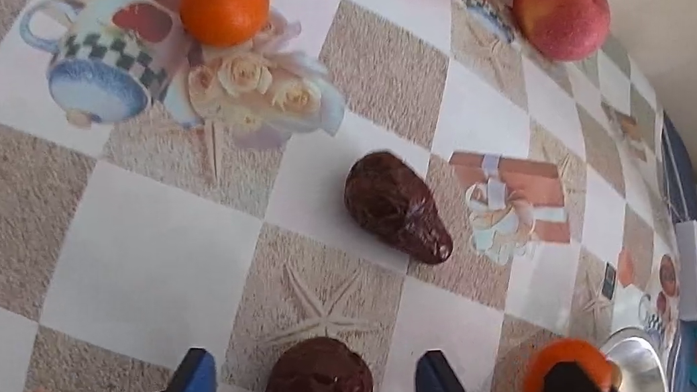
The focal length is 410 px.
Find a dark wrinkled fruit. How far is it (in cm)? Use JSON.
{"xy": [386, 197], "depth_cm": 14.3}
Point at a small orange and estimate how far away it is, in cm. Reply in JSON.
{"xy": [225, 0], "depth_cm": 13.0}
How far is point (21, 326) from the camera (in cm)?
11.2
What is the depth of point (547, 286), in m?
0.21
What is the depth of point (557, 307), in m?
0.22
